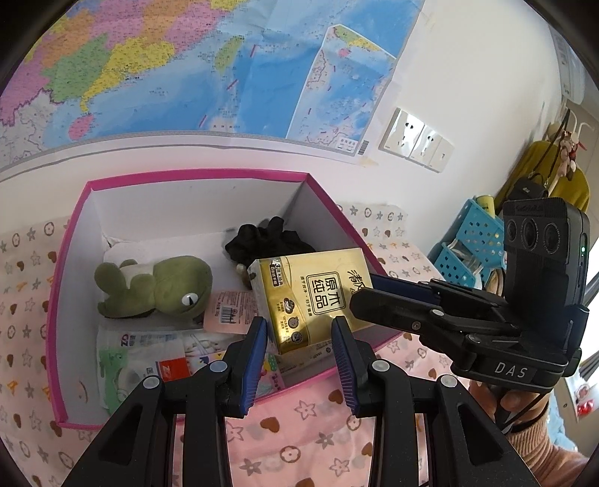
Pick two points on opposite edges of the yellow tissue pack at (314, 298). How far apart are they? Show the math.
Actual size ≈ 5.0 cm
Opposite edges: (304, 254), (325, 340)
Apparent size = √((325 − 304)² + (340 − 254)²) = 89 px
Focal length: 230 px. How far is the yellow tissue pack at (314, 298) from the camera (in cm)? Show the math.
Distance from the camera = focal length × actual size / apparent size = 230 × 5.0 / 89 = 12.9 cm
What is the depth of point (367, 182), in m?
0.41
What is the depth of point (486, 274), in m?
0.83
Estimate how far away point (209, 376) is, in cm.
7.1
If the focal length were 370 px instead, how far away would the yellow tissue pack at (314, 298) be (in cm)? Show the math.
Distance from the camera = focal length × actual size / apparent size = 370 × 5.0 / 89 = 20.8 cm
